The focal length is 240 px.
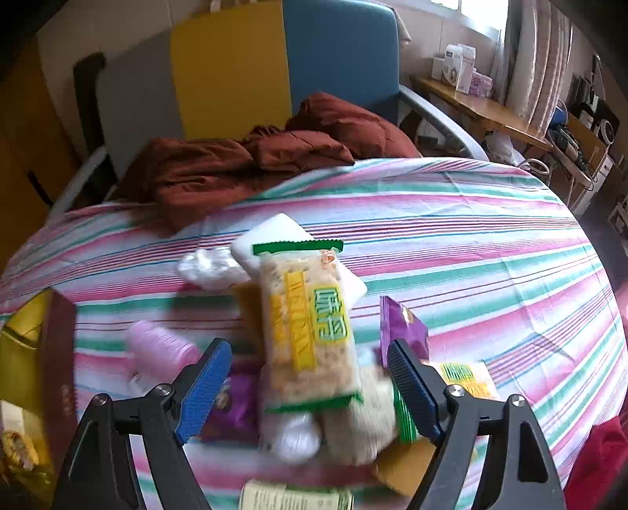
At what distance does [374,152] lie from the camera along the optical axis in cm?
41.6

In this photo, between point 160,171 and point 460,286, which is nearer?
point 460,286

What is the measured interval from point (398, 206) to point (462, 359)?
0.19 m

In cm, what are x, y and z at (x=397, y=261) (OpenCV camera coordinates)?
(9.1, -1.3, 23.4)

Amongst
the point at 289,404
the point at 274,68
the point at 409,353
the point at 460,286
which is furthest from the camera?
the point at 274,68

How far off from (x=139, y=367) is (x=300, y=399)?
15.0 centimetres

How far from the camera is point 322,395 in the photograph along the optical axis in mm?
121

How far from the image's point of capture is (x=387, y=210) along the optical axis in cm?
27.2

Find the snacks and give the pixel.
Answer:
[306,326]

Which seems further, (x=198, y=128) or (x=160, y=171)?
(x=198, y=128)

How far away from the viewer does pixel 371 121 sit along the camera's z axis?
0.44 metres

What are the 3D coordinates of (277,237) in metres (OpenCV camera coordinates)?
(-0.024, -0.029, 0.185)

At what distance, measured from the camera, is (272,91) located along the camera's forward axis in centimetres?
59.4

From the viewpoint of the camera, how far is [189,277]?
189mm

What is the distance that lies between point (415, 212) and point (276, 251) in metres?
0.20

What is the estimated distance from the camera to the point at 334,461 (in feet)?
0.45

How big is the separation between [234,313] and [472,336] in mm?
225

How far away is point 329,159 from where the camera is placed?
28.8 cm
